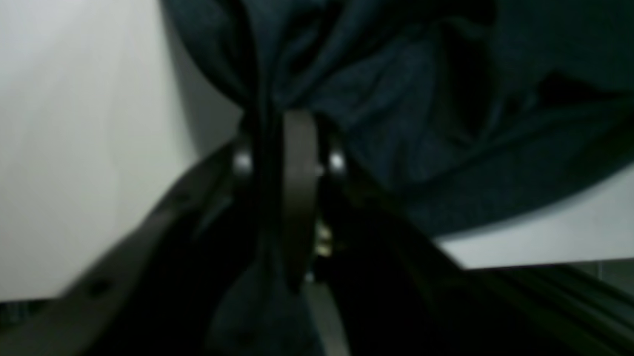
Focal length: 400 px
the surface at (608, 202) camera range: 7.7 inches.
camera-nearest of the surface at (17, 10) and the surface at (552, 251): The surface at (17, 10).
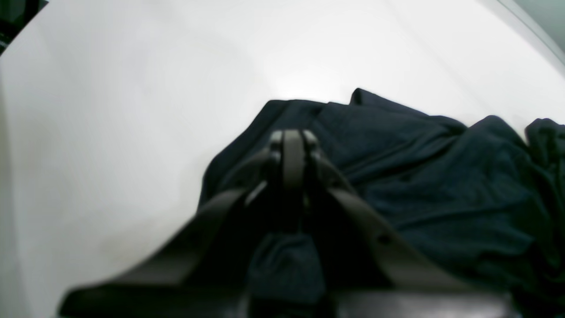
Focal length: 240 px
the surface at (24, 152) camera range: 6.3 inches.
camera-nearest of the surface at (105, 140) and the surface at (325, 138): The surface at (105, 140).
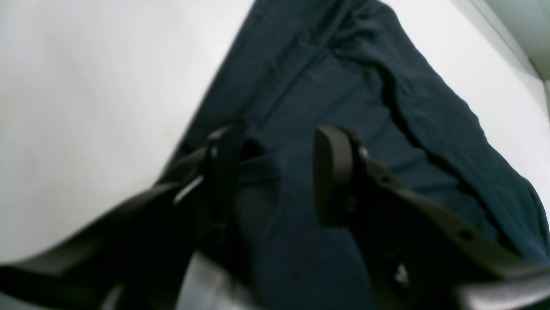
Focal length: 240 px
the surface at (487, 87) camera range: 16.1 inches.
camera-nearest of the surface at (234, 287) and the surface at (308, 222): The surface at (234, 287).
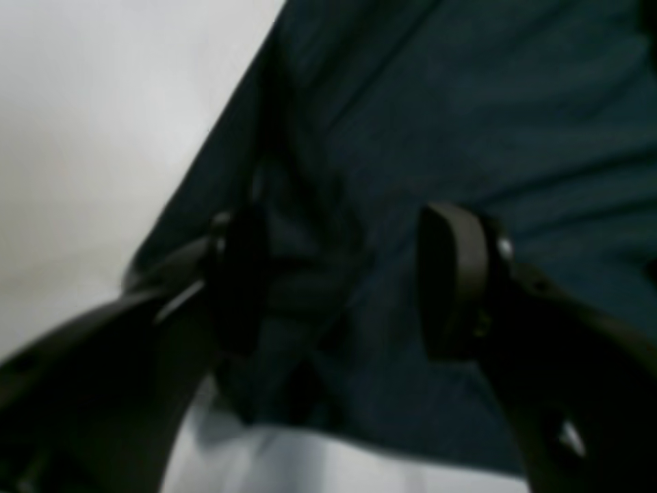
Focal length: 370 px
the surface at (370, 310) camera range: 5.4 inches.
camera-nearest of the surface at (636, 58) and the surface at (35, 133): The surface at (35, 133).
